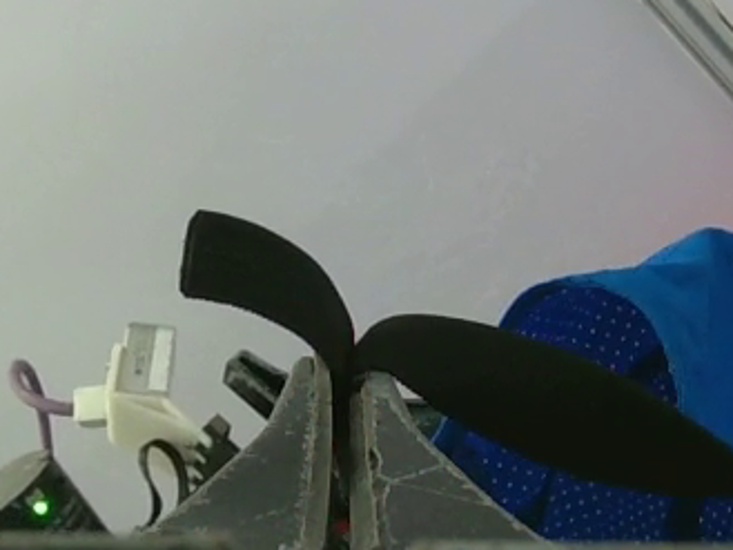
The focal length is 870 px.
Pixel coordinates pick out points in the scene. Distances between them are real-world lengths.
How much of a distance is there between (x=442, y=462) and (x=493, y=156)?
0.701 metres

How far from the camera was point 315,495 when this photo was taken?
0.088 metres

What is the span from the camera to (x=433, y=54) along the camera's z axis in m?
0.764

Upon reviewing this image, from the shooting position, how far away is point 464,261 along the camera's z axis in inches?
31.34

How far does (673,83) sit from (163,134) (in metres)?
0.453

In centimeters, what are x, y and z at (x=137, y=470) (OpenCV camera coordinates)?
(-22.3, 19.1, 84.0)

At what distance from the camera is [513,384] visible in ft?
0.488

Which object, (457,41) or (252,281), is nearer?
(252,281)

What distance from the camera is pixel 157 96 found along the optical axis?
77.4 cm

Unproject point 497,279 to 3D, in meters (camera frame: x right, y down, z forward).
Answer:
(0.120, 0.004, 0.798)

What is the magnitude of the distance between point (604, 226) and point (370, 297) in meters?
0.221

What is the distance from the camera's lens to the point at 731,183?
777mm

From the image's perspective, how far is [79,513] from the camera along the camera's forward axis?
0.333 meters

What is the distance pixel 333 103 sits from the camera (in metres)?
0.773

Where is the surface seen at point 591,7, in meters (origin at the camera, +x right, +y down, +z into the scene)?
(0.194, -0.230, 0.753)

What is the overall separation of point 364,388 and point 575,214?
69.1cm

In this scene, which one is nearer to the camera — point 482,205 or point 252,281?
point 252,281

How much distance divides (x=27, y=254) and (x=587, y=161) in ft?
1.698

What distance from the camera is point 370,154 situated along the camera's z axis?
78.1 centimetres

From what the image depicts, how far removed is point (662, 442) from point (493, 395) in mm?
31

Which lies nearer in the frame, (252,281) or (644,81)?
(252,281)
